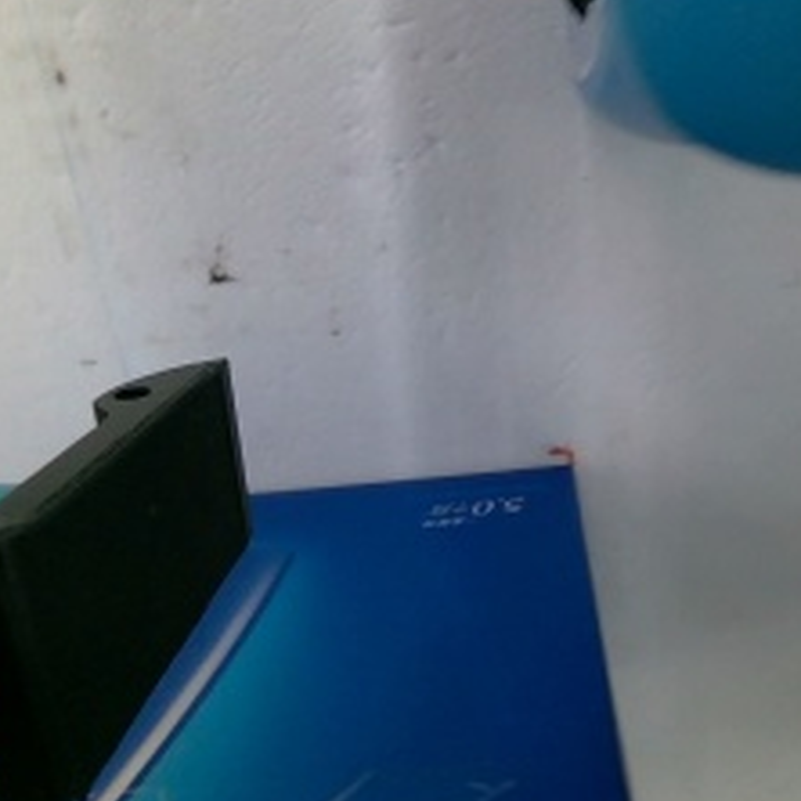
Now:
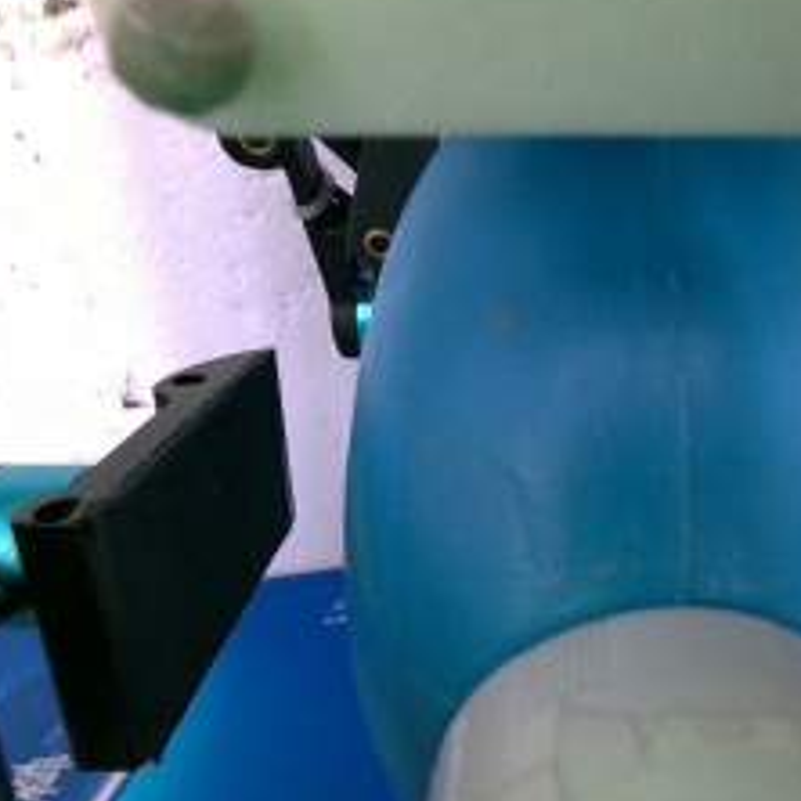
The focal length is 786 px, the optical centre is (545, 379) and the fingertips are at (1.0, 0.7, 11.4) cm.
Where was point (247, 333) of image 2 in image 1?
[354, 203]
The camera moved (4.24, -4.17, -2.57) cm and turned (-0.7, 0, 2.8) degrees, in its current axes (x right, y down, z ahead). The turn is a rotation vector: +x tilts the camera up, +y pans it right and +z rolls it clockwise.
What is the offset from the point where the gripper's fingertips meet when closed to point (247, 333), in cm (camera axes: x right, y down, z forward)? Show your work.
In image 1: (354, 203)
Lens distortion: small
With the camera's turn undone = (354, 203) rotated by (0.7, 0, -2.8) degrees = (345, 202)
Disparity in y = 202 - 333 = -131 px
Pixels from centre = 202 - 379 = -177 px
Depth = (focal length * move down - pixels from centre * move ahead) / disparity = (786 * (-4.17) - (-177) * (-2.57)) / (-131) = (-3277.62 - 454.89) / (-131) = -3732.51 / (-131) = 28.5 cm
Right of the camera = (x - centre x) * depth / focal length = (247 - 545) * 28.5 / 786 = -10.8 cm
Down from the camera = (y - centre y) * depth / focal length = (333 - 379) * 28.5 / 786 = -1.7 cm
Offset = (right, down, depth) - fingertips = (-10.8, -1.7, 28.5) - (1.0, 0.7, 11.4) = (-11.8, -2.4, 17.1) cm
Would the fingertips close on that exact spot? no
